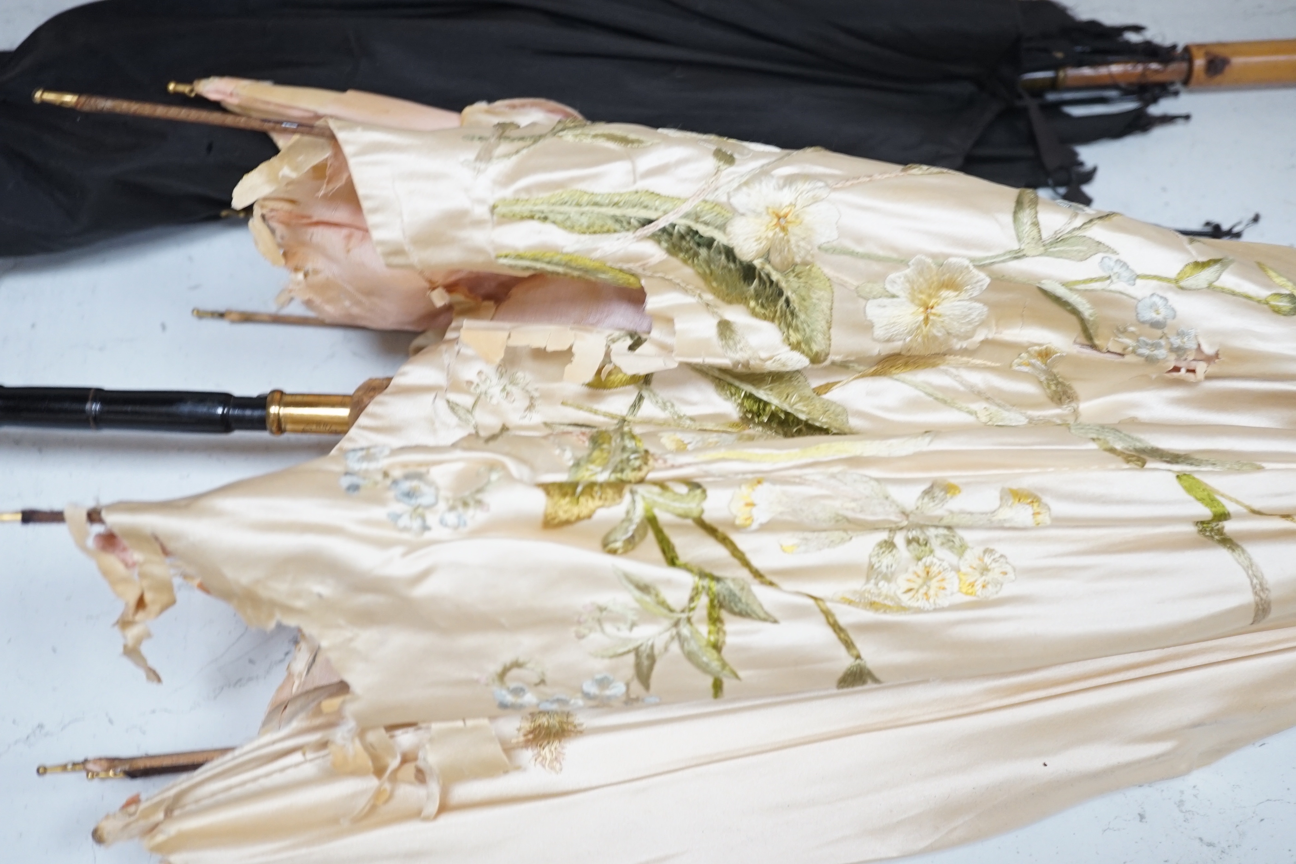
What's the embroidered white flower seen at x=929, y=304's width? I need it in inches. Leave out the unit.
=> 1.7
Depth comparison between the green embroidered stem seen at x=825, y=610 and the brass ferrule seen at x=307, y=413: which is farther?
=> brass ferrule
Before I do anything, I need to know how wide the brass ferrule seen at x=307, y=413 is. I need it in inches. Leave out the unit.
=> 0.6
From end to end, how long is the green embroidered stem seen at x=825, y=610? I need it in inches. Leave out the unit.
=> 3.1
